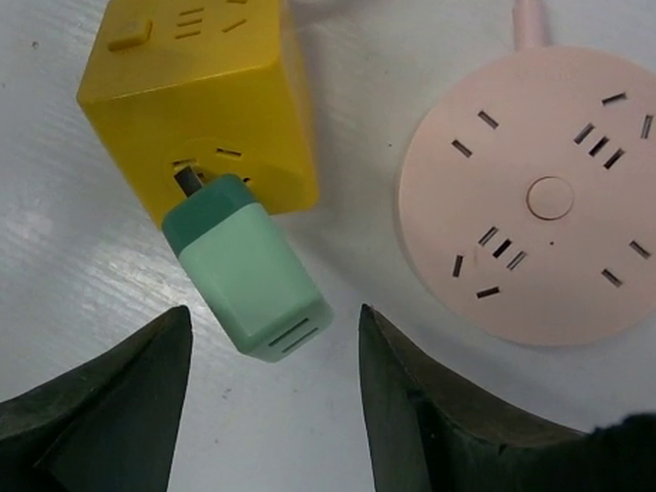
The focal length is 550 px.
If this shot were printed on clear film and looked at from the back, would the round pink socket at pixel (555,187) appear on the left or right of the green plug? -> Left
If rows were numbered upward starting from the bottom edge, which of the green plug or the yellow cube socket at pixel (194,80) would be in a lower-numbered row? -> The green plug
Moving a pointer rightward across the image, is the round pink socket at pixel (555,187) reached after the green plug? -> Yes
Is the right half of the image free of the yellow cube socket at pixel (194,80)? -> Yes
